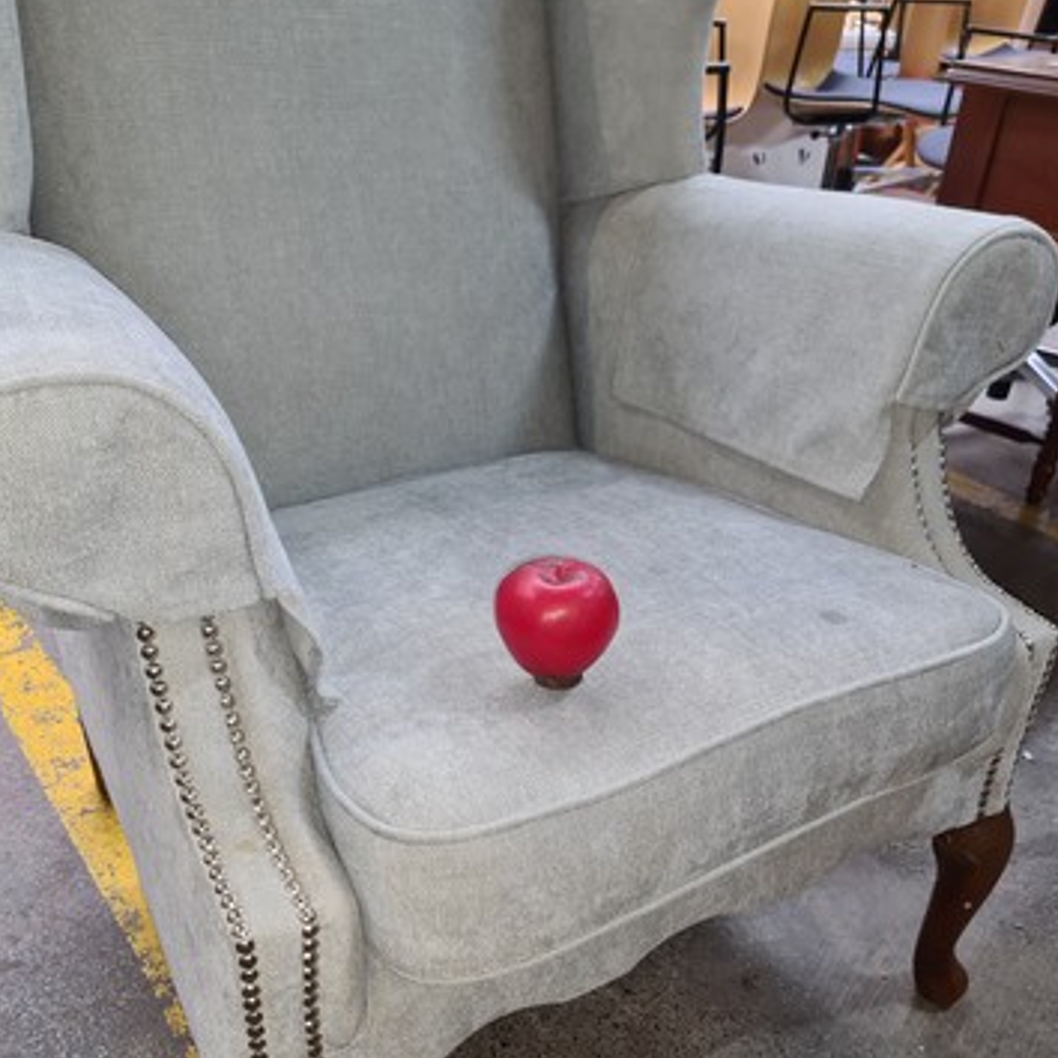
How far back from the lens is the red apple @ (557, 617)?
(A) 1.9 meters
(B) 0.5 meters
(C) 1.0 meters
-> (C)
How far back from the lens is the chair armrest @ (805, 315)?
(A) 1.3 meters
(B) 0.8 meters
-> (A)
How far back from the lens is the chair seat cushion @ (647, 727)?
(A) 1.6 meters
(B) 1.0 meters
-> (B)
How far back from the lens is the surface at (730, 479)?
(A) 0.9 meters
(B) 1.4 meters
-> (B)
How far back from the lens is the surface at (635, 318)?
(A) 1.5 meters
(B) 3.1 meters
-> (A)
How far back from the lens is the surface at (410, 913)?
(A) 0.6 meters
(B) 0.4 meters
(C) 1.4 meters
(D) 0.9 meters
-> (D)
